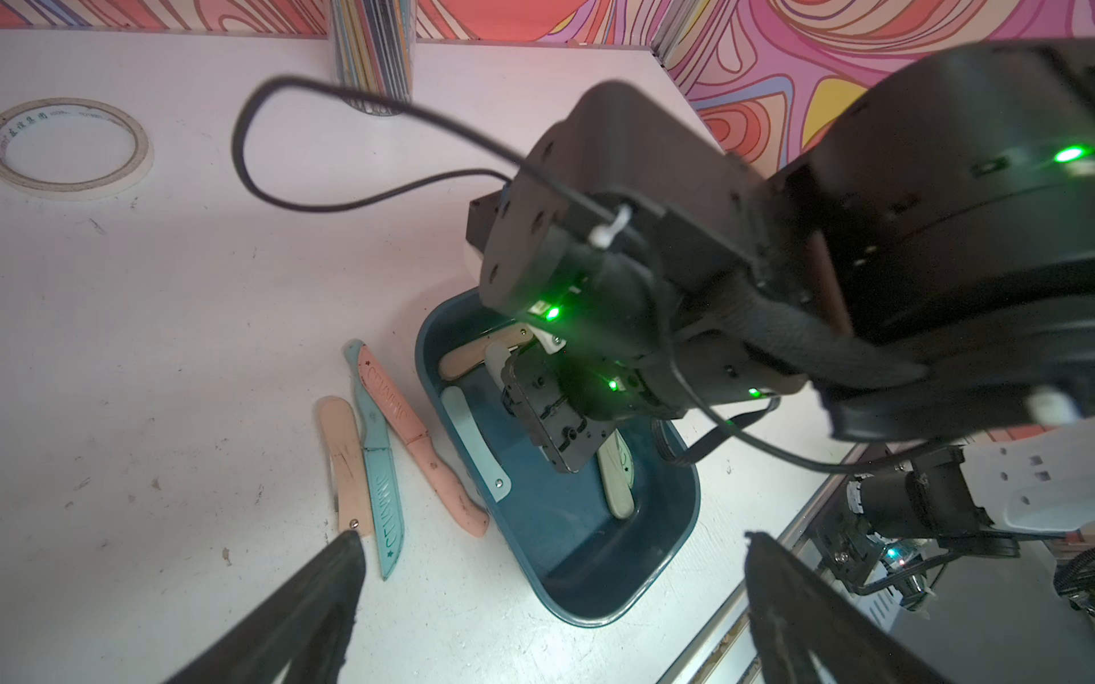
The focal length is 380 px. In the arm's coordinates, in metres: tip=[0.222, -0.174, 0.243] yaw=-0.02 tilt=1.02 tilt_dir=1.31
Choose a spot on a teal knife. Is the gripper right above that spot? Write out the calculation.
Teal knife: pixel (374, 445)
Spot straight below the gripper: (435, 558)
Error right in the image ≈ -0.055 m
Error up in the image ≈ 0.070 m
Image right, in the arm's axes = (cos(yaw), sin(yaw)) = (cos(-0.02), sin(-0.02)) = (1.000, -0.020)
Image up, in the arm's axes = (-sin(yaw), cos(yaw)) = (0.020, 1.000)
Move = error right * image right + error up * image up = -0.055 * (1.000, -0.020) + 0.070 * (0.020, 1.000) = (-0.054, 0.071) m
Goal = tip + move = (0.222, -0.174) + (-0.054, 0.071) = (0.168, -0.103) m
Distance to move = sqrt((-0.054)^2 + 0.071^2) = 0.089 m
Lined up (within 0.02 m)? 0.089 >= 0.02, so no
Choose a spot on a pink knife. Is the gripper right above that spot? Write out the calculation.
Pink knife: pixel (469, 516)
Spot straight below the gripper: (435, 558)
Error right in the image ≈ 0.020 m
Error up in the image ≈ 0.026 m
Image right, in the arm's axes = (cos(yaw), sin(yaw)) = (cos(-0.02), sin(-0.02)) = (1.000, -0.020)
Image up, in the arm's axes = (-sin(yaw), cos(yaw)) = (0.020, 1.000)
Move = error right * image right + error up * image up = 0.020 * (1.000, -0.020) + 0.026 * (0.020, 1.000) = (0.021, 0.026) m
Goal = tip + move = (0.222, -0.174) + (0.021, 0.026) = (0.243, -0.148) m
Distance to move = sqrt(0.021^2 + 0.026^2) = 0.033 m
Lined up (within 0.02 m)? 0.033 >= 0.02, so no
